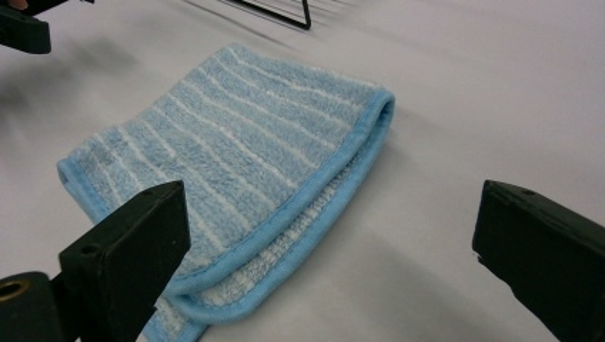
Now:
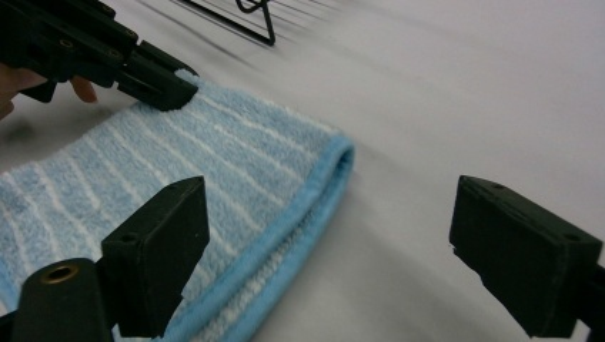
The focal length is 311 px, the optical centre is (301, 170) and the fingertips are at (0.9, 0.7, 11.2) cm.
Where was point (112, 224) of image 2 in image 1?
[187, 169]
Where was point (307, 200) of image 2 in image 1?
[355, 143]
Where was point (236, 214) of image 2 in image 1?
[293, 156]
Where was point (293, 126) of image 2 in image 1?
[339, 85]
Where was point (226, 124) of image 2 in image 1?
[277, 90]
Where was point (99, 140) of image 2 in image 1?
[166, 108]
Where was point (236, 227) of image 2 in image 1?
[294, 166]
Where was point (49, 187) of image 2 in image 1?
[130, 143]
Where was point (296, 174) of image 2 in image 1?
[345, 123]
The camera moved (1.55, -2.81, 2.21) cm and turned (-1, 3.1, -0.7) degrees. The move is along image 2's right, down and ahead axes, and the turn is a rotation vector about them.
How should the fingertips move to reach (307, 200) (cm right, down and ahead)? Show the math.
Same point in image 1: (355, 143)
Lens distortion: small
Corrected for the turn = (355, 143) rotated by (1, -3.1, 0.7) degrees = (338, 138)
Shift in y = 138 − 200 = -62 px
Pixels from centre = 138 − 170 = -32 px
Depth = (focal length × move down − pixels from centre × move ahead) / shift = (311 × (-2.81) − (-32) × 2.21) / (-62) = (-873.91 − (-70.72)) / (-62) = -803.19 / (-62) = 13.0 cm
Right of the camera = (x − centre x) × depth / focal length = (307 − 301) × 13.0 / 311 = 0.3 cm
Down from the camera = (y − centre y) × depth / focal length = (200 − 170) × 13.0 / 311 = 1.3 cm
Offset = (right, down, depth) − fingertips = (0.3, 1.3, 13.0) − (0.9, 0.7, 11.2) = (-0.6, 0.6, 1.8) cm
Would the fingertips close on that exact spot? no
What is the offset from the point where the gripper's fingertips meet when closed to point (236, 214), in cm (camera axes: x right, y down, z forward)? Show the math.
Same point in image 1: (293, 156)
Lens distortion: small
Corrected for the turn = (293, 156) rotated by (1, -3.1, 0.7) degrees = (276, 150)
Shift in y = 150 − 214 = -64 px
Pixels from centre = 150 − 170 = -20 px
Depth = (focal length × move down − pixels from centre × move ahead) / shift = (311 × (-2.81) − (-20) × 2.21) / (-64) = (-873.91 − (-44.2)) / (-64) = -829.71 / (-64) = 13.0 cm
Right of the camera = (x − centre x) × depth / focal length = (236 − 301) × 13.0 / 311 = -2.7 cm
Down from the camera = (y − centre y) × depth / focal length = (214 − 170) × 13.0 / 311 = 1.8 cm
Offset = (right, down, depth) − fingertips = (-2.7, 1.8, 13.0) − (0.9, 0.7, 11.2) = (-3.6, 1.1, 1.8) cm
Would the fingertips close on that exact spot? maybe
